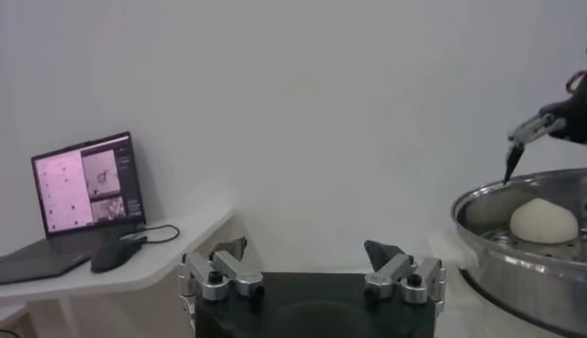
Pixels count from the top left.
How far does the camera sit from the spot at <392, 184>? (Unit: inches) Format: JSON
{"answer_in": 28}
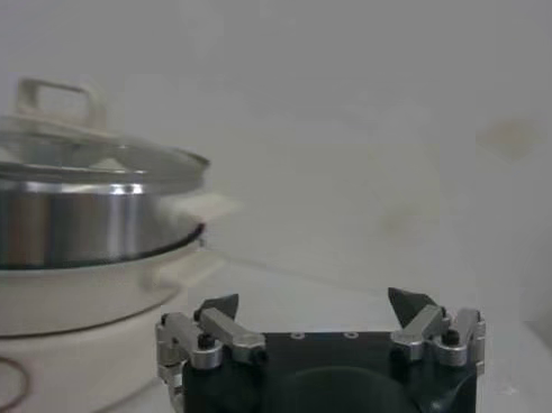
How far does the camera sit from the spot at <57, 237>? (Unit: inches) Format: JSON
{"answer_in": 11}
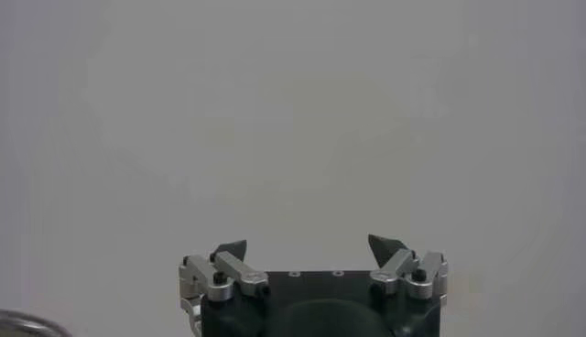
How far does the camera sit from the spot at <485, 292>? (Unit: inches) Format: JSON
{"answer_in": 15}
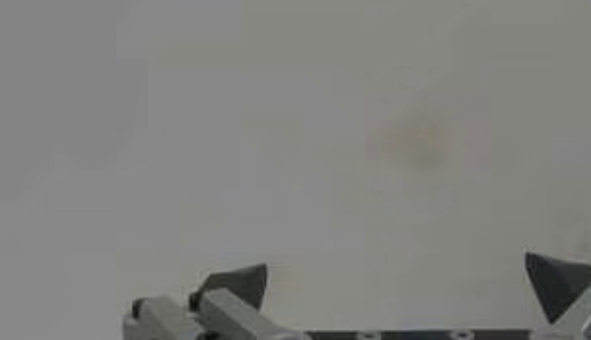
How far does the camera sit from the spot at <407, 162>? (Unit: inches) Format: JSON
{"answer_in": 27}
